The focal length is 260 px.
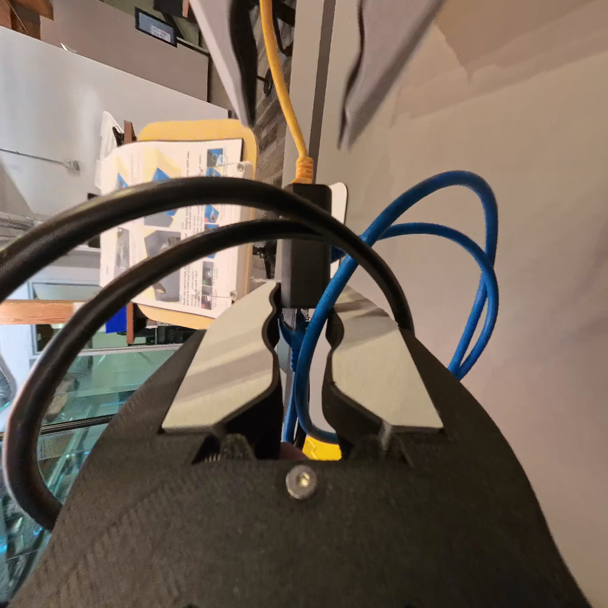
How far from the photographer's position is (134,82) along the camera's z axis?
358.8 cm

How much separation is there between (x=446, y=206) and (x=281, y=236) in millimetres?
283

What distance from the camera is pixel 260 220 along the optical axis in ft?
0.222

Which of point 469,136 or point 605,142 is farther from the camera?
point 469,136

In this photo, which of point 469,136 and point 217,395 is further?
point 469,136

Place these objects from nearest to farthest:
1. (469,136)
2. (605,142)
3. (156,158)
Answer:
(605,142) < (469,136) < (156,158)

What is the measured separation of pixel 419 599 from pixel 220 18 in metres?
0.140

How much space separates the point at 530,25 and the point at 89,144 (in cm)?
492.7

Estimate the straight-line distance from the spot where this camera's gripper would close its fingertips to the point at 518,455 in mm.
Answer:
250

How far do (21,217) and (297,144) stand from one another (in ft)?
14.786

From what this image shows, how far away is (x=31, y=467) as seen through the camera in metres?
0.062

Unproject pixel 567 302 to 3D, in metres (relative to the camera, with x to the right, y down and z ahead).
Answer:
(0.204, -0.001, 0.197)

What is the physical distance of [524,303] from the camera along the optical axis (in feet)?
0.723

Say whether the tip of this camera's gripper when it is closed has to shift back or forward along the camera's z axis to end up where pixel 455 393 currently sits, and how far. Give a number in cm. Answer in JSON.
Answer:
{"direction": "back", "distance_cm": 7.3}

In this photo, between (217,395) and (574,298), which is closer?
(217,395)

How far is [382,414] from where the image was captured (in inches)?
2.55

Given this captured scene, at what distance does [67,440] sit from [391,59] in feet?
19.294

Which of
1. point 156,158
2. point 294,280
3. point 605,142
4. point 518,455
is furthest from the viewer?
point 156,158

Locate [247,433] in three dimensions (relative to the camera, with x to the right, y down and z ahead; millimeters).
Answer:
(-15, 35, 69)

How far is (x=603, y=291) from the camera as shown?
0.181 meters

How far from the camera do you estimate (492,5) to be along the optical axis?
0.244 metres

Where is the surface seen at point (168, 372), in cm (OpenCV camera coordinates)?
(-4.1, 2.0, 7.6)

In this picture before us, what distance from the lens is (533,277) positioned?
0.707ft

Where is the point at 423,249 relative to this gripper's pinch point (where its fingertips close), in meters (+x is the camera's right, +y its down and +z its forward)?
(0.144, -0.055, 0.166)

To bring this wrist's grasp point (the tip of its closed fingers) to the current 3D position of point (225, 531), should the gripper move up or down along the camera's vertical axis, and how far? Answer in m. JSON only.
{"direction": "down", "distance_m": 0.049}

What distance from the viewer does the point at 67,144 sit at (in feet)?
11.135

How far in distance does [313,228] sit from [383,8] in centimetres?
6.1
